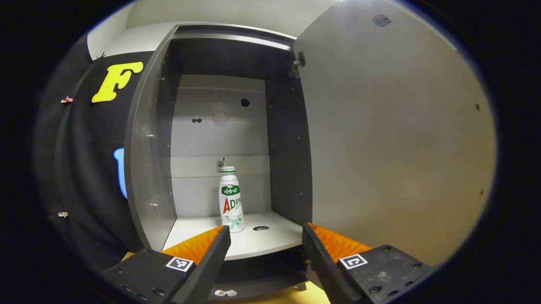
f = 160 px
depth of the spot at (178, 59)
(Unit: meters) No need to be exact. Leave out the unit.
0.37
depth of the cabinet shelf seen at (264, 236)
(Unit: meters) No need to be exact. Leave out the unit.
0.35
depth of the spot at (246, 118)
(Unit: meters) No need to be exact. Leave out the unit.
0.58
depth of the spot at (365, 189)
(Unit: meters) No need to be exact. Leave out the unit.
0.21
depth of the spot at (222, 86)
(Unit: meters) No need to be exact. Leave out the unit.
0.55
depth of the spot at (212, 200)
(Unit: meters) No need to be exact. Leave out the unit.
0.51
